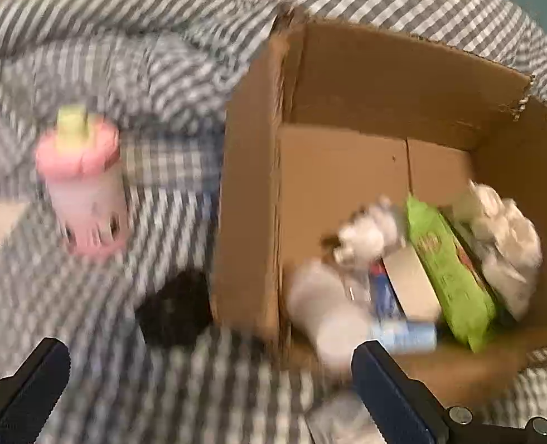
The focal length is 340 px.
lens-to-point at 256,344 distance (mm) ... 283
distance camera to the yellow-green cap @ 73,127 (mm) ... 258
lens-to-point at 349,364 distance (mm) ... 173
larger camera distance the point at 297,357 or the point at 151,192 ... point at 151,192
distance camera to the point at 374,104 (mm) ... 324
